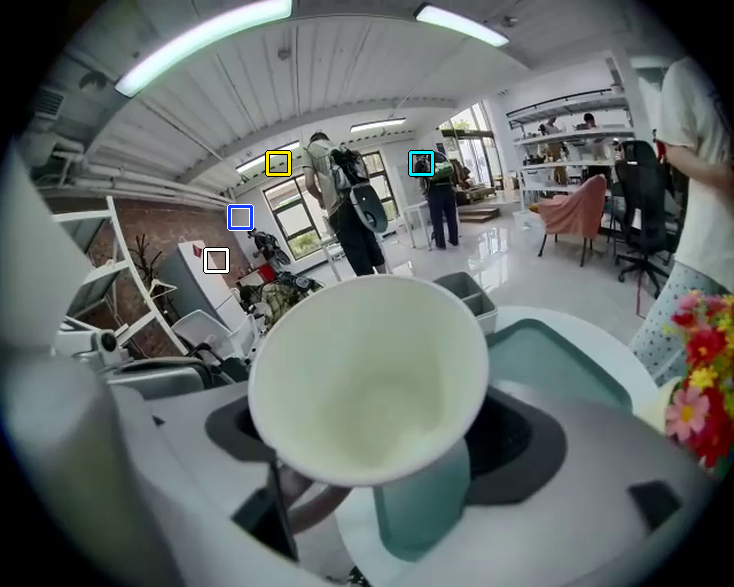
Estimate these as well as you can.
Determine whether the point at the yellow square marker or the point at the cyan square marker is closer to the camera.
the point at the cyan square marker
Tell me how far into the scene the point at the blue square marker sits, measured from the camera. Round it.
3.6 m
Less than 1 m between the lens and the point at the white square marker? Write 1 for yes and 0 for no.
0
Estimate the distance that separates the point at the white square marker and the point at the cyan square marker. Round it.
3.9 m
